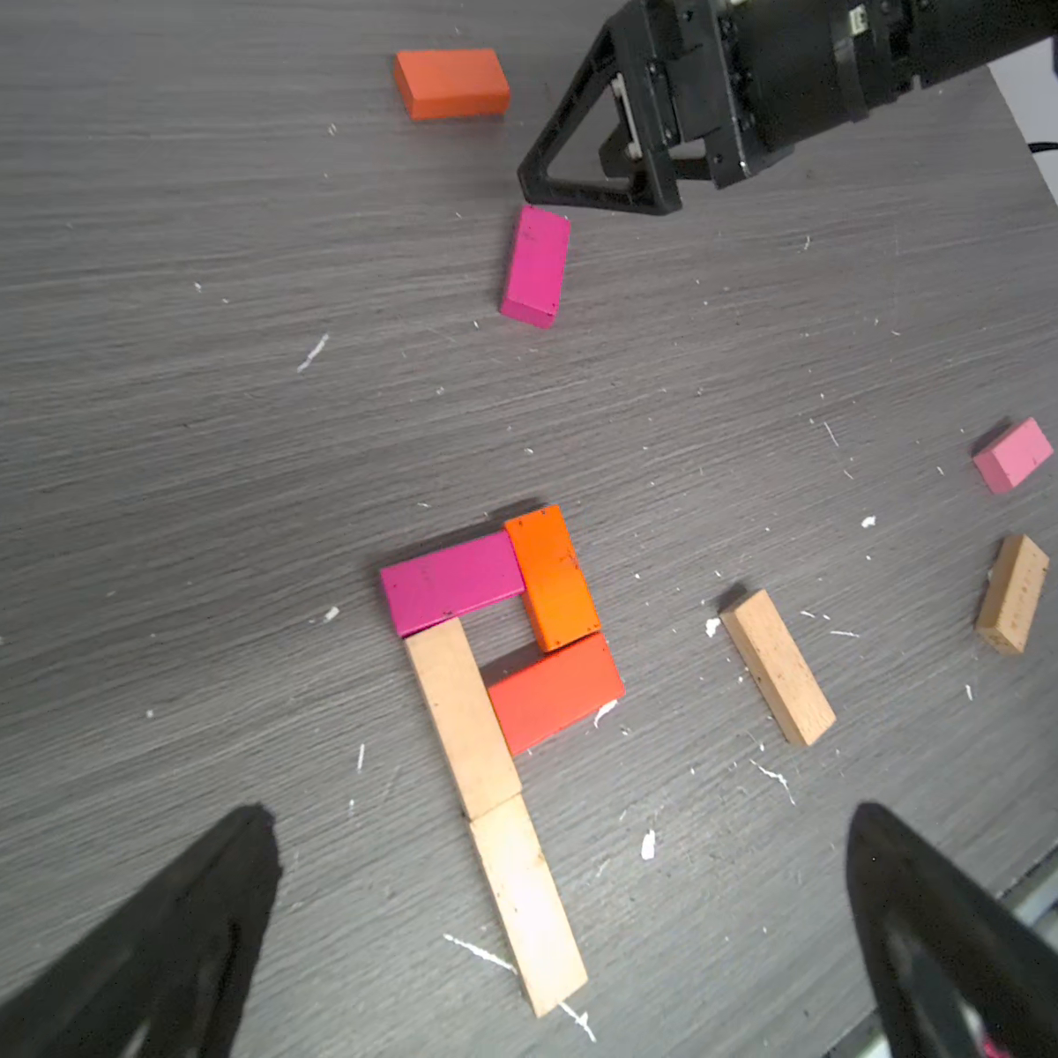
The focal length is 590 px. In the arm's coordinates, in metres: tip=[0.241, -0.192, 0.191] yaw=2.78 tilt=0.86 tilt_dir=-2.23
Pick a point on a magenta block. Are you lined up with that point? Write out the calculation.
Magenta block: pixel (451, 582)
Spot straight below the gripper: (414, 772)
Gap right in the image ≈ 0.009 m
Gap up in the image ≈ 0.074 m
Image right, in the arm's axes = (cos(yaw), sin(yaw)) = (cos(2.78), sin(2.78)) = (-0.935, 0.354)
Image up, in the arm's axes = (-sin(yaw), cos(yaw)) = (-0.354, -0.935)
Move = gap right × image right + gap up × image up = 0.009 × (-0.935, 0.354) + 0.074 × (-0.354, -0.935) = (-0.035, -0.066) m
Target = tip + move = (0.241, -0.192) + (-0.035, -0.066) = (0.206, -0.258) m
Length of the move = √((-0.035)² + (-0.066)²) = 0.075 m
Lined up (within 0.02 m)? 0.075 ≥ 0.02, so no
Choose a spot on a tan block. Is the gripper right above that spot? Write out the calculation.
Tan block: pixel (756, 629)
Spot straight below the gripper: (414, 772)
Gap right in the image ≈ 0.170 m
Gap up in the image ≈ 0.061 m
Image right, in the arm's axes = (cos(yaw), sin(yaw)) = (cos(2.78), sin(2.78)) = (-0.935, 0.354)
Image up, in the arm's axes = (-sin(yaw), cos(yaw)) = (-0.354, -0.935)
Move = gap right × image right + gap up × image up = 0.170 × (-0.935, 0.354) + 0.061 × (-0.354, -0.935) = (-0.181, 0.003) m
Target = tip + move = (0.241, -0.192) + (-0.181, 0.003) = (0.060, -0.189) m
Length of the move = √((-0.181)² + 0.003²) = 0.181 m
Lined up (within 0.02 m)? 0.181 ≥ 0.02, so no
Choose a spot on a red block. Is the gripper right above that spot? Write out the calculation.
Red block: pixel (569, 685)
Spot straight below the gripper: (414, 772)
Gap right in the image ≈ 0.065 m
Gap up in the image ≈ 0.033 m
Image right, in the arm's axes = (cos(yaw), sin(yaw)) = (cos(2.78), sin(2.78)) = (-0.935, 0.354)
Image up, in the arm's axes = (-sin(yaw), cos(yaw)) = (-0.354, -0.935)
Move = gap right × image right + gap up × image up = 0.065 × (-0.935, 0.354) + 0.033 × (-0.354, -0.935) = (-0.072, -0.008) m
Target = tip + move = (0.241, -0.192) + (-0.072, -0.008) = (0.169, -0.200) m
Length of the move = √((-0.072)² + (-0.008)²) = 0.072 m
Lined up (within 0.02 m)? 0.072 ≥ 0.02, so no
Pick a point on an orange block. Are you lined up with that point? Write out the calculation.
Orange block: pixel (451, 82)
Spot straight below the gripper: (414, 772)
Gap right in the image ≈ -0.007 m (measured parallel to the ground, though from here the point appears right of the landing spot)
Gap up in the image ≈ 0.336 m
Image right, in the arm's axes = (cos(yaw), sin(yaw)) = (cos(2.78), sin(2.78)) = (-0.935, 0.354)
Image up, in the arm's axes = (-sin(yaw), cos(yaw)) = (-0.354, -0.935)
Move = gap right × image right + gap up × image up = -0.007 × (-0.935, 0.354) + 0.336 × (-0.354, -0.935) = (-0.112, -0.317) m
Target = tip + move = (0.241, -0.192) + (-0.112, -0.317) = (0.129, -0.509) m
Length of the move = √((-0.112)² + (-0.317)²) = 0.336 m
Lined up (within 0.02 m)? 0.336 ≥ 0.02, so no
